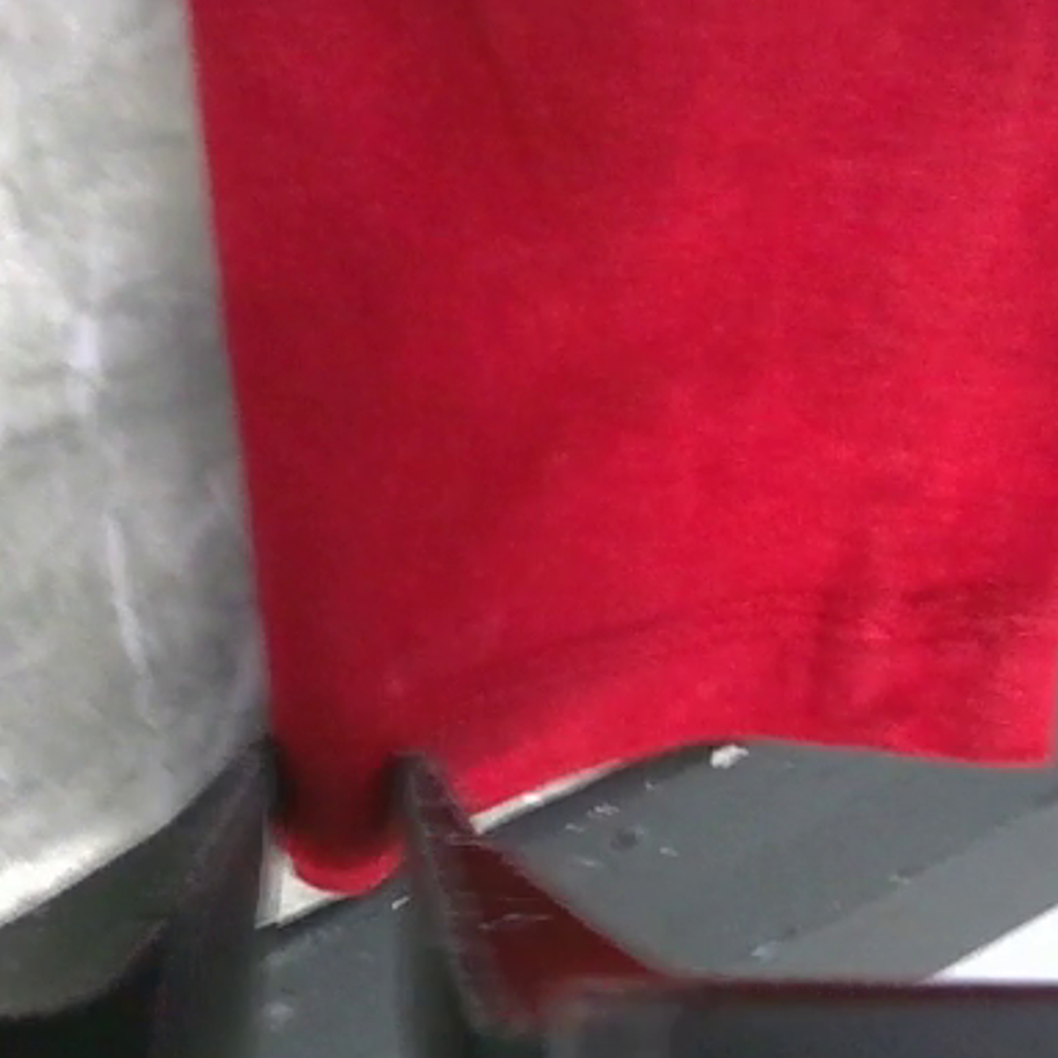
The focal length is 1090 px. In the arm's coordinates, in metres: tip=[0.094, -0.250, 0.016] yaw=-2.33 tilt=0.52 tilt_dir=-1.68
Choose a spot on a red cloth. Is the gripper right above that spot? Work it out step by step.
Red cloth: pixel (747, 357)
Where the gripper would land: (330, 764)
Gap right in the image ≈ 0.060 m
Gap up in the image ≈ 0.050 m
Image right, in the arm's axes = (cos(yaw), sin(yaw)) = (cos(-2.33), sin(-2.33)) = (-0.688, -0.725)
Image up, in the arm's axes = (-sin(yaw), cos(yaw)) = (0.725, -0.688)
Move = gap right · image right + gap up · image up = 0.060 · (-0.688, -0.725) + 0.050 · (0.725, -0.688) = (-0.005, -0.078) m
Goal = tip + move = (0.094, -0.250) + (-0.005, -0.078) = (0.089, -0.328) m
Length of the move = √((-0.005)² + (-0.078)²) = 0.078 m
Lined up (within 0.02 m)? 0.078 ≥ 0.02, so no
